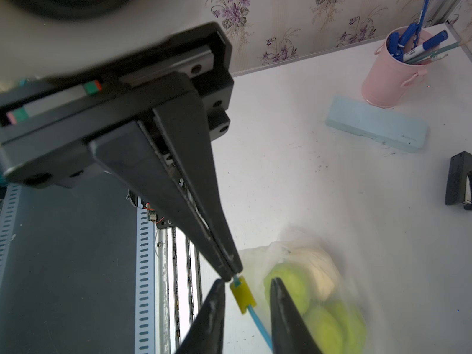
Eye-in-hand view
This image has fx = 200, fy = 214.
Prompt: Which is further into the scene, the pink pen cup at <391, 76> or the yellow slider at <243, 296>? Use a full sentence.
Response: Comparing how far the pink pen cup at <391, 76> and the yellow slider at <243, 296> are from the camera, the farther is the pink pen cup.

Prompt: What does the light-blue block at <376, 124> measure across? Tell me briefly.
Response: The width of the light-blue block at <376, 124> is 6.9 cm.

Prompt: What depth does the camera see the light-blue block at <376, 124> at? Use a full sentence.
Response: The estimated depth of the light-blue block at <376, 124> from the camera is 43.7 cm.

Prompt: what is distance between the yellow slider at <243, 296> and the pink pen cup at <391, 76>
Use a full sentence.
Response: As the crow flies, the yellow slider at <243, 296> to the pink pen cup at <391, 76> is 48.8 cm.

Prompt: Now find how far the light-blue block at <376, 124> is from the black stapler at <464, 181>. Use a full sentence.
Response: The direct distance between the black stapler at <464, 181> and the light-blue block at <376, 124> works out to 18.0 cm.

